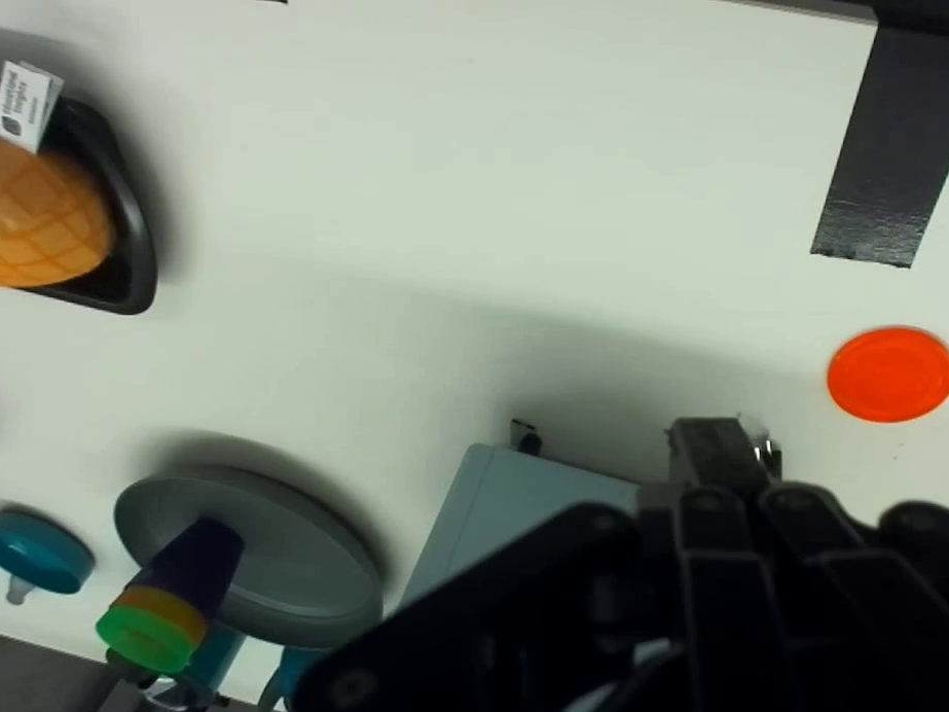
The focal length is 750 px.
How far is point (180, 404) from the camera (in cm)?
59.2
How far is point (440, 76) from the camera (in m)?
0.372
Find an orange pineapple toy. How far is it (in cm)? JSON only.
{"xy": [31, 215], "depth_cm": 40.6}
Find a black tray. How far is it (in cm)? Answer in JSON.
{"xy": [136, 267], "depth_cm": 46.3}
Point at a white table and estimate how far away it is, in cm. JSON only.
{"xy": [540, 176], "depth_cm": 39.6}
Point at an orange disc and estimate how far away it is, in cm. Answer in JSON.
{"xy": [891, 375], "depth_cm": 42.8}
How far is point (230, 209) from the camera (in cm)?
45.4
